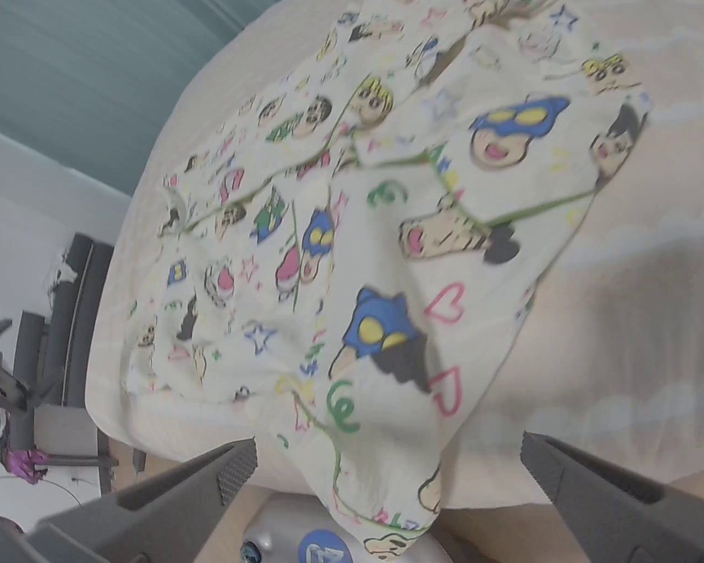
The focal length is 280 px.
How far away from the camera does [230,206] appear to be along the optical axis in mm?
288

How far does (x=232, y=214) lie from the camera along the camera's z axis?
0.279 metres

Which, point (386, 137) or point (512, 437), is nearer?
point (512, 437)

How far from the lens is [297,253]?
0.202 m

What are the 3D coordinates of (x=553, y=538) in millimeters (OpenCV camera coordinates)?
(337, 438, 293)

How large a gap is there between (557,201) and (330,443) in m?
0.165

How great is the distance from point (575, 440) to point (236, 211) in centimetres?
31.6

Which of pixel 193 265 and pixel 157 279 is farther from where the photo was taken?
pixel 157 279

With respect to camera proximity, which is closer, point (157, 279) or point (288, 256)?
point (288, 256)

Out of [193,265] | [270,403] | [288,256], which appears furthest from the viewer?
[193,265]

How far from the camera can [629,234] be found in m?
0.097

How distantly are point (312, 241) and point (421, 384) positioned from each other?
0.120 m

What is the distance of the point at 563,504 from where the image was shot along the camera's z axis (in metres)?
0.051

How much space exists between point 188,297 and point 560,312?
0.330 metres

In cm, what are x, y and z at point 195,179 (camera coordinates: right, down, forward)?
(-25.3, -16.5, 41.6)

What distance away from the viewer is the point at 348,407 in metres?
0.135

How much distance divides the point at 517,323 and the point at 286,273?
0.506 feet

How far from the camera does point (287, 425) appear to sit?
16.5cm

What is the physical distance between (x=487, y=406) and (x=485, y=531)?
48.0 centimetres

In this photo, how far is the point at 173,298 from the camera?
312mm

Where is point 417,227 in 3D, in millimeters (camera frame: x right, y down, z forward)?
(34, -29, 145)

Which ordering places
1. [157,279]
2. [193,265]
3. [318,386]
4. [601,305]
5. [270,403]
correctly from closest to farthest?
[601,305], [318,386], [270,403], [193,265], [157,279]

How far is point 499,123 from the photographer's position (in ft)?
0.428
